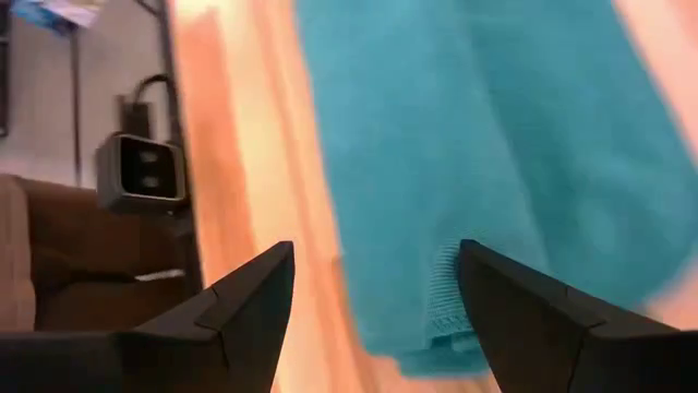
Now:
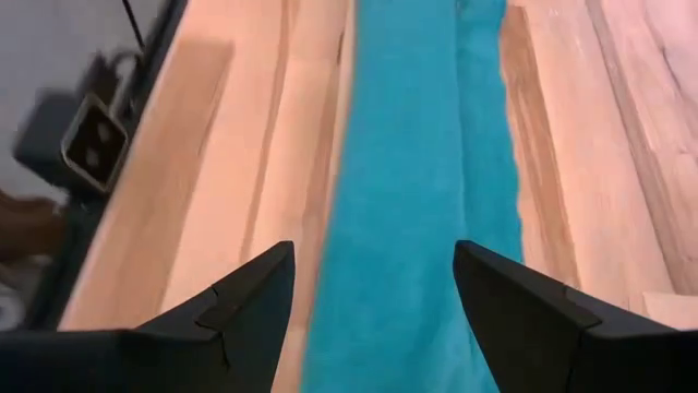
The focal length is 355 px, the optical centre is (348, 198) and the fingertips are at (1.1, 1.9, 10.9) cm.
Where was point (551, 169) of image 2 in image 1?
out of view
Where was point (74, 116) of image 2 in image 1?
[111, 157]
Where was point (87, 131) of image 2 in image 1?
[133, 163]
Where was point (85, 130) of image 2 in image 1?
[128, 163]
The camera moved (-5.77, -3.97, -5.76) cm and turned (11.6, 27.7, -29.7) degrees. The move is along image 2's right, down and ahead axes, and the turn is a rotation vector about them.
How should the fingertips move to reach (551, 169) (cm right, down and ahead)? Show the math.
Same point in image 1: out of view, so can't triangulate
Estimated depth ≈ 28.7 cm
Right of the camera ≈ 16.6 cm
Down from the camera ≈ -2.3 cm
From the fingertips = (right, down, depth) - fingertips = (16.6, -2.3, 28.7) - (1.1, 1.9, 10.9) = (15.5, -4.2, 17.8) cm
If I closed now, would that point be between the fingertips? no
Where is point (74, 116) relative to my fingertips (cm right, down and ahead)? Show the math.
Same point in image 1: (111, 157)
Lens distortion: small
With the camera's turn undone = (111, 157) rotated by (-11.6, -27.7, 29.7) degrees = (-176, -12)
Disparity in x = -176 - 74 = -250 px
Pixels from centre = -176 - 348 = -524 px
Depth = (focal length × move right - pixels from centre × move ahead) / disparity = (355 × (-5.77) - (-524) × (-5.76)) / (-250) = (-2048.35 - 3018.24) / (-250) = -5066.59 / (-250) = 20.3 cm
Right of the camera ≈ -15.9 cm
Down from the camera ≈ -4.8 cm
From the fingertips = (right, down, depth) - fingertips = (-15.9, -4.8, 20.3) - (1.1, 1.9, 10.9) = (-17.0, -6.7, 9.4) cm
If I closed now, would that point be between the fingertips? no
